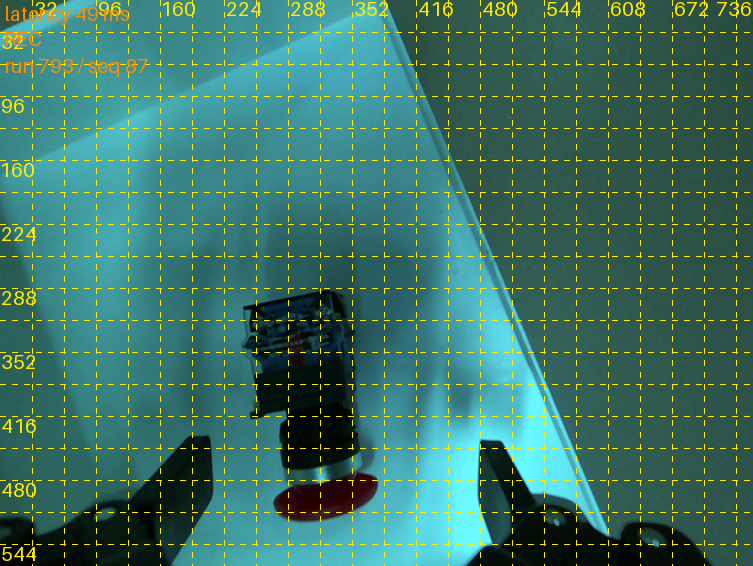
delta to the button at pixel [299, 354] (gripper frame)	left by 1.8 cm, up by 3.4 cm, forward by 0.6 cm
